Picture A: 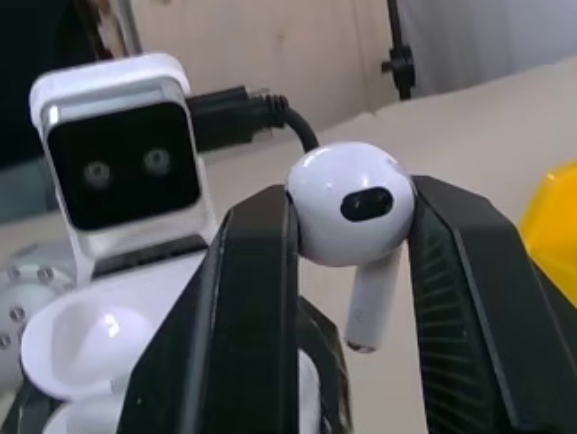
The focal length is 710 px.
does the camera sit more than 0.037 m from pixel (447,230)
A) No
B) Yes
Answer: B
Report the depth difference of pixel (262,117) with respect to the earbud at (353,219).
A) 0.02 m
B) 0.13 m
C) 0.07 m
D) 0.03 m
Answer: B
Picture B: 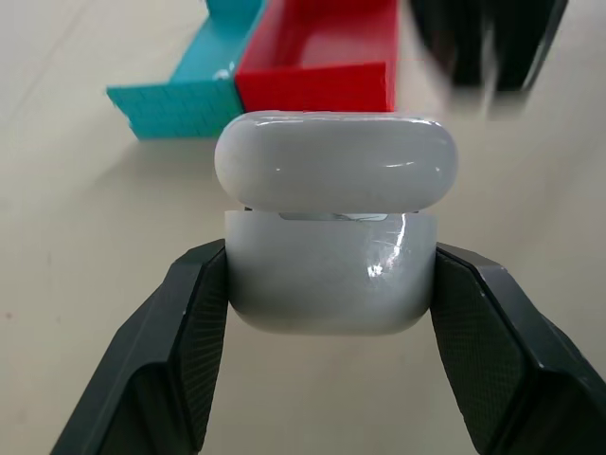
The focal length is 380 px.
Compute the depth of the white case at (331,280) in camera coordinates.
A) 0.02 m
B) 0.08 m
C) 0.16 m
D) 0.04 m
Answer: B
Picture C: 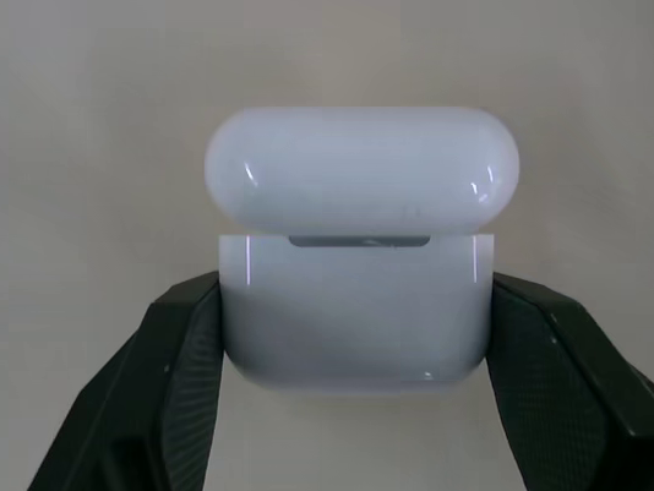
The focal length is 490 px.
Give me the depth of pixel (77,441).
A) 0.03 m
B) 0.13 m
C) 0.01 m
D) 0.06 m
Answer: D
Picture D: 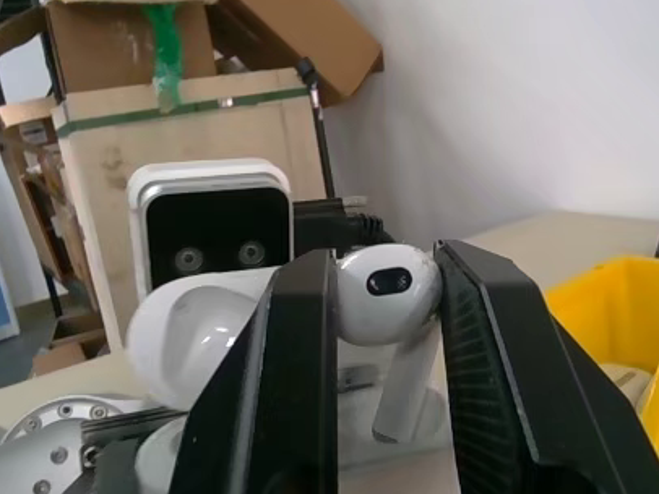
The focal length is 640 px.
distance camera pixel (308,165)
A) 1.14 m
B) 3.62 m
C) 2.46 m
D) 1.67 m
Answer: A
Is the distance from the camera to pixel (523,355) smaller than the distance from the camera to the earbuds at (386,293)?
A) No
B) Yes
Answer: B
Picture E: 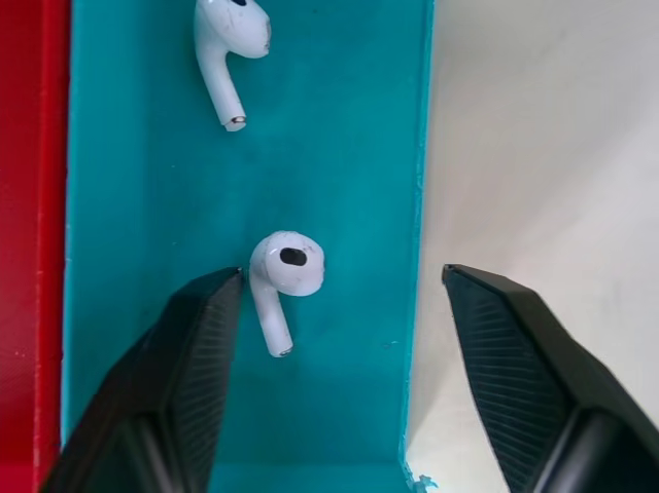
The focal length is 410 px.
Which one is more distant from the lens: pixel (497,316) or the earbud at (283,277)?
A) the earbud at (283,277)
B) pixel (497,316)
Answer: A
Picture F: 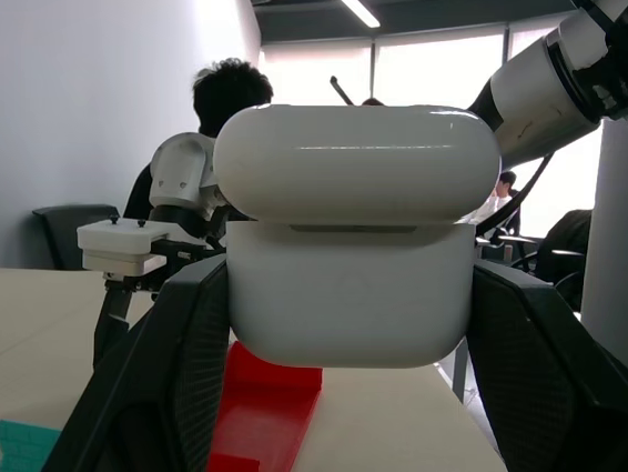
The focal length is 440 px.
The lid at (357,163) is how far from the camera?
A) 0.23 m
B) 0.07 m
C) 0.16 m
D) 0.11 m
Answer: B
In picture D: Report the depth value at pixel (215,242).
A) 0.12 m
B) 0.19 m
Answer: B
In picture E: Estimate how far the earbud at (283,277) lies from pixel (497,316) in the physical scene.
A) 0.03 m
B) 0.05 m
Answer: B
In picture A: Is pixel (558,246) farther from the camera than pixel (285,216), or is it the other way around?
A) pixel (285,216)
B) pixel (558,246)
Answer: B
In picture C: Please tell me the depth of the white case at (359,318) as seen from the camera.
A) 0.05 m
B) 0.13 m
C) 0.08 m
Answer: C
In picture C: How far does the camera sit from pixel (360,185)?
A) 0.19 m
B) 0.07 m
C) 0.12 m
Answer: B
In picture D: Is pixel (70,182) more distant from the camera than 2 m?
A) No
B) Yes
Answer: A
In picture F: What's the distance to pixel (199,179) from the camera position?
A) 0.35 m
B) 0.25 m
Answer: A
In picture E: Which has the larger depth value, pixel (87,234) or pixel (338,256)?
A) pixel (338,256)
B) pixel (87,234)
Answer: A
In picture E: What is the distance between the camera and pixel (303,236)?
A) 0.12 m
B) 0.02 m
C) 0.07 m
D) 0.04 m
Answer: A
